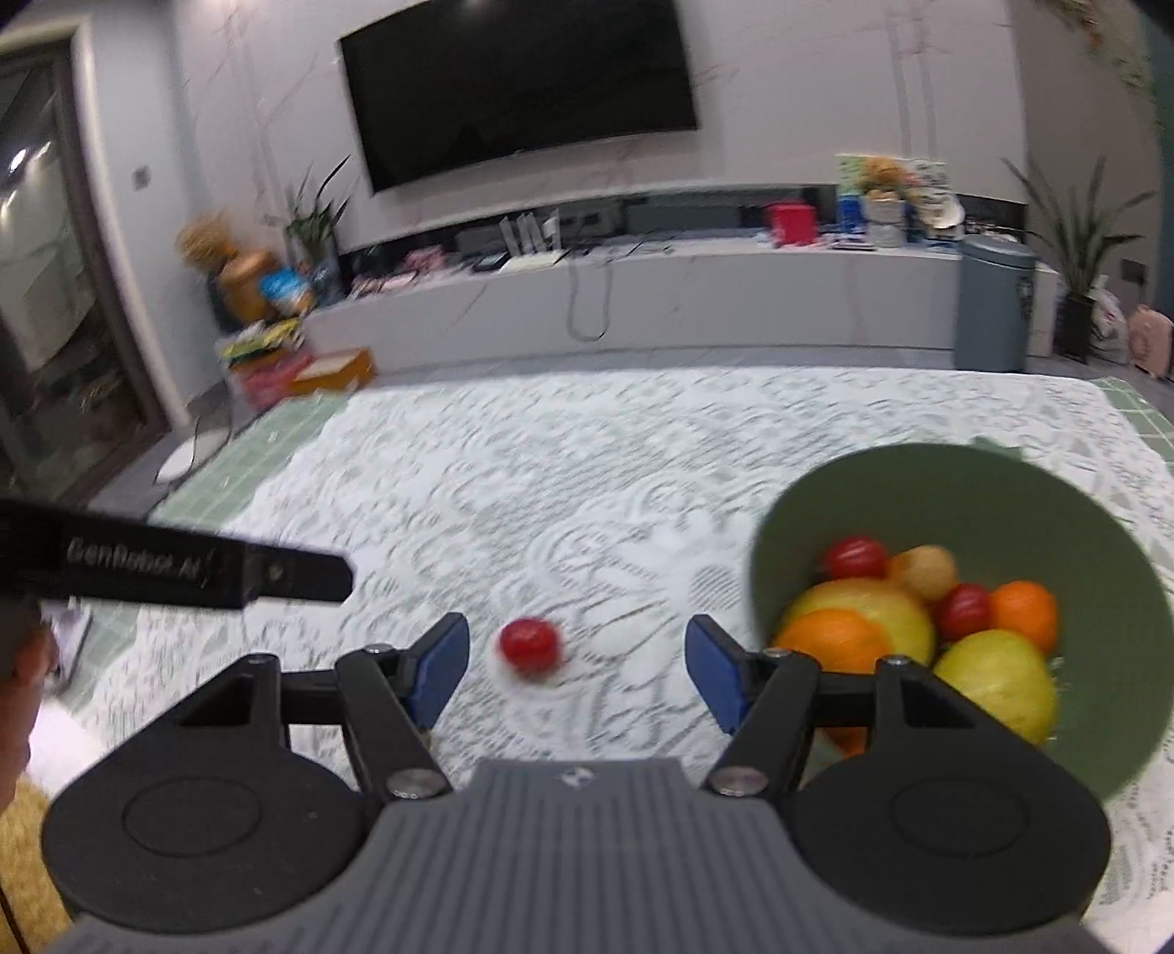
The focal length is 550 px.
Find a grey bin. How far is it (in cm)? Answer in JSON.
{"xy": [996, 282], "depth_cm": 109.4}
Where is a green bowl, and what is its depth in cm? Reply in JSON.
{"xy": [1009, 521], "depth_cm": 22.1}
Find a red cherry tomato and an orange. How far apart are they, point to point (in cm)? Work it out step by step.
Red cherry tomato: pixel (527, 643), depth ≈ 26.8 cm
Orange: pixel (1021, 607), depth ≈ 18.8 cm
Gap in the image plane ≈ 22.9 cm
Depth gap = 26.8 − 18.8 = 8.0 cm
Total distance = √(gap in the image plane² + depth gap²) = √(22.9² + 8.0²) = 24.3 cm
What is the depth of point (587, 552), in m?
0.349
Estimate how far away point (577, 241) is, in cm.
182.0
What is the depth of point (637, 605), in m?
0.303
